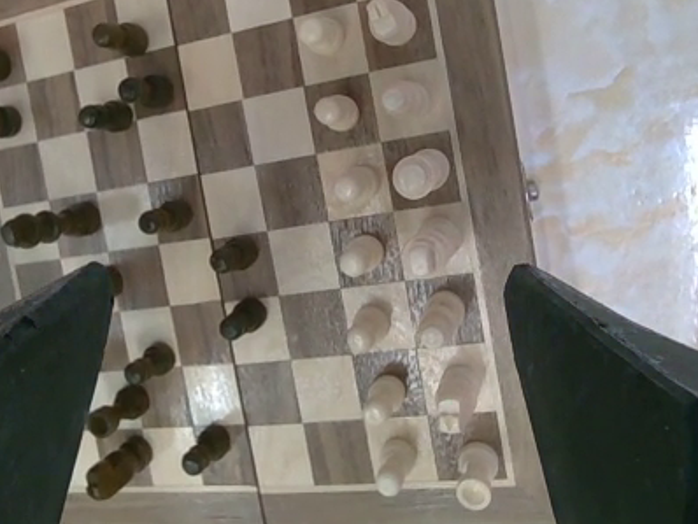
With columns numbered from the right edge, is the column shift that would bring the dark pawn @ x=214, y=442 to the centre negative or positive?
Answer:
Negative
If a perception system reported the dark pawn's side relative to the gripper in the camera view with left and right swapped by a bug, which side would it report, left or right?
Answer:
Right
